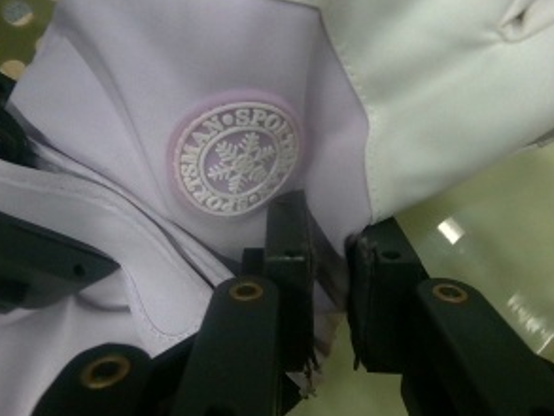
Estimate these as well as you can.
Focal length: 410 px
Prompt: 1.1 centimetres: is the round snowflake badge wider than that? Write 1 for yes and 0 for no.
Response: 1

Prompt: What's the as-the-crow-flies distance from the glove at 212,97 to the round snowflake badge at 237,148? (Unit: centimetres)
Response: Taking depth into account, the glove at 212,97 and the round snowflake badge at 237,148 are 1.1 centimetres apart.

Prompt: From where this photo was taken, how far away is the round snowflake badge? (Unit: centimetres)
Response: The round snowflake badge is at a depth of 8.0 centimetres.

